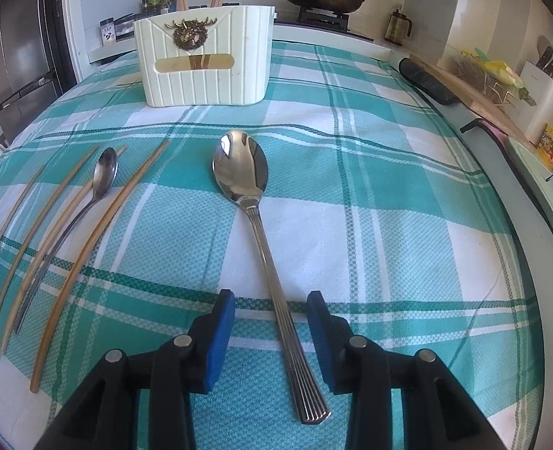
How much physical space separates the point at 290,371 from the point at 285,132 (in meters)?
0.198

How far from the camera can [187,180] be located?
0.172m

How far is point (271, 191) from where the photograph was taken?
173 millimetres

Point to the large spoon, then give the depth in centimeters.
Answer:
[258,221], 15.3 centimeters

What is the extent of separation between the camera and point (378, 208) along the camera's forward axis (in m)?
0.174

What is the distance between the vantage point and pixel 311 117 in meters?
0.245

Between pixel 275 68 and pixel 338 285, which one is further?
pixel 275 68

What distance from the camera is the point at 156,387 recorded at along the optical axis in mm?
49

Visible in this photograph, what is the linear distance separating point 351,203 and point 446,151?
20.7 centimetres

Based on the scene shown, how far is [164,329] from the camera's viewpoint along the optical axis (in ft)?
0.353

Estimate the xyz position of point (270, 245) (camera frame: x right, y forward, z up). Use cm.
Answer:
(-0.4, 14.6, -1.3)

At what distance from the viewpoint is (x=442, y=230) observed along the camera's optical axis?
16.6 cm

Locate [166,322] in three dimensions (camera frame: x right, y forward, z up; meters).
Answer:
(-0.059, 0.110, -0.052)

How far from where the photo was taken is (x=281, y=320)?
117 mm

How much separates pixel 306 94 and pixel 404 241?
23.9 centimetres

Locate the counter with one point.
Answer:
[535,213]

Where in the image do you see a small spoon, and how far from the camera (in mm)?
(81, 213), 145 mm

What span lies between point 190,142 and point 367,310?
20.1 centimetres

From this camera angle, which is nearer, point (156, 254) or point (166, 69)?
point (156, 254)

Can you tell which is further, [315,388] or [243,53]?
[243,53]

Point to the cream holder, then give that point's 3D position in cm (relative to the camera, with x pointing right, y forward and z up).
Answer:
(204,59), at (-7.6, 20.3, 18.1)

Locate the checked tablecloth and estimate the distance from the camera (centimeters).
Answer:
(370, 206), 17.4 centimeters
